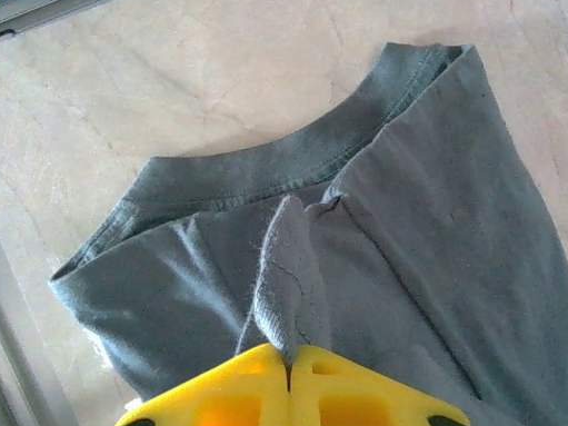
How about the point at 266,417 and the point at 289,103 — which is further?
the point at 289,103

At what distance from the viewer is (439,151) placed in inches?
9.28

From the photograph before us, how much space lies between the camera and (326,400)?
7.0cm

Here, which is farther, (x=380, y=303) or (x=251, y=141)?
(x=251, y=141)

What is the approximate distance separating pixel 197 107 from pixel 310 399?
8.02 inches

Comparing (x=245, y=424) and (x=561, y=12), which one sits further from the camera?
(x=561, y=12)

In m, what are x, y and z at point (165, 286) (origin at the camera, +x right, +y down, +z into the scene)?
(-0.060, 0.037, 0.220)

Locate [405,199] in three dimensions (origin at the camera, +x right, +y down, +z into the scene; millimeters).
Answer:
(63, -7, 228)

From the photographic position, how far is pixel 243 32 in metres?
0.25

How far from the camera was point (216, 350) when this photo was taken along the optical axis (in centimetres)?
22.1

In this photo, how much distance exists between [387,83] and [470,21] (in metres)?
0.07

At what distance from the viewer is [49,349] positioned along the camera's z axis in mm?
233

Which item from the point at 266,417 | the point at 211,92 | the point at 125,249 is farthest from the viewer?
the point at 211,92

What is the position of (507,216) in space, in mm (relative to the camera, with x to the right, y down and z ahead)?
(125, 2, 243)

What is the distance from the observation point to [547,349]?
0.789ft

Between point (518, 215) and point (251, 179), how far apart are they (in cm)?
15.1

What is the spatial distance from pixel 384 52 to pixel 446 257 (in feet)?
0.40

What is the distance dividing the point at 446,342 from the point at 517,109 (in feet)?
0.47

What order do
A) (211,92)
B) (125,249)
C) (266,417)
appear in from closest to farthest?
(266,417), (125,249), (211,92)

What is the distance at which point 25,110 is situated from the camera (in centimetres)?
23.7

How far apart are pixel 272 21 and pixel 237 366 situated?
0.22 metres

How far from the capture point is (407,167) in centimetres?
22.8

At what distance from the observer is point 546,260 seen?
0.25 meters
